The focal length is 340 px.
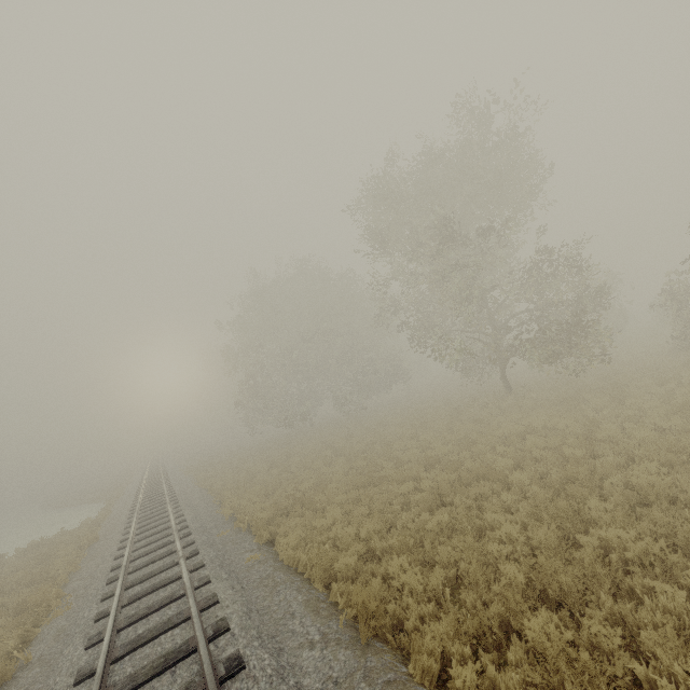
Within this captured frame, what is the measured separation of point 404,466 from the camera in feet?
44.7

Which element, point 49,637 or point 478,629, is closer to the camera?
point 478,629

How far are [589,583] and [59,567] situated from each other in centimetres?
1895

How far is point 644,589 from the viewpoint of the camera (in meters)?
4.97

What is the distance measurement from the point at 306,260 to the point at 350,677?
33.7 m

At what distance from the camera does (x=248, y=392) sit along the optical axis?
3244 cm

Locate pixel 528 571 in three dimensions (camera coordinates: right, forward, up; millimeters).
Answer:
(3020, 5668, -3728)

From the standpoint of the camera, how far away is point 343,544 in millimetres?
8906

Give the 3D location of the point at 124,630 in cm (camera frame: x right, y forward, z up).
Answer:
(-472, 738, -610)

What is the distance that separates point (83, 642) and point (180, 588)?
195 cm

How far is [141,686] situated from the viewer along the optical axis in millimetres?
5500

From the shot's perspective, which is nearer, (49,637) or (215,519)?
(49,637)

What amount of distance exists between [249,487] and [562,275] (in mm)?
19773

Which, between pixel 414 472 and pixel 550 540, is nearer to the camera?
pixel 550 540

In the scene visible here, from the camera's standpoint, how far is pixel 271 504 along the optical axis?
47.3ft

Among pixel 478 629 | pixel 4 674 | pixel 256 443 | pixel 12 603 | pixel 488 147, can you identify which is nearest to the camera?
pixel 478 629

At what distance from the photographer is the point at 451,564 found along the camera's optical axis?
7.29 meters

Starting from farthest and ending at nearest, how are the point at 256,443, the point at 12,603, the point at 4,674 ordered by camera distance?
1. the point at 256,443
2. the point at 12,603
3. the point at 4,674

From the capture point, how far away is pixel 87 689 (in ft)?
19.2

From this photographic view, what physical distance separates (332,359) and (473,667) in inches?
1134

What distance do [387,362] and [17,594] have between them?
29.3m

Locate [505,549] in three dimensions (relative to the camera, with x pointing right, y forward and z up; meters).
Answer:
(3.07, 6.62, -3.92)
